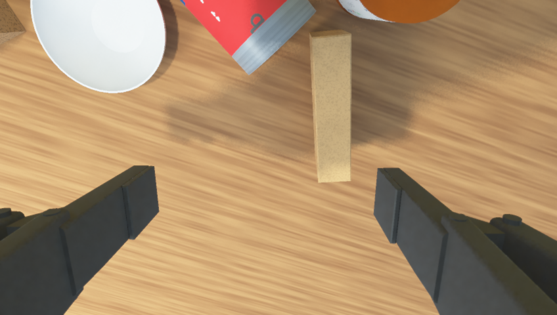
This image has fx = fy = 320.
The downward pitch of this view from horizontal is 65°.
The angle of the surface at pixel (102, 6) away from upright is 90°.
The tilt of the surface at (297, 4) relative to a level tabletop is 51°.
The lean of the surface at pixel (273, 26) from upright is 79°.
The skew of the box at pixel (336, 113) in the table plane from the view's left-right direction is 85°.
